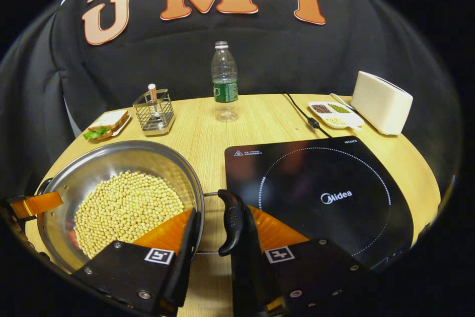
If a pointer moved straight across the picture from left to right, would it pass the sandwich before the bottle located at (224,65)?
Yes
If the bottle located at (224,65) and the sandwich traded places in a tray, with the sandwich moving to where the bottle located at (224,65) is, which way in the image would the sandwich move, left or right?
Right
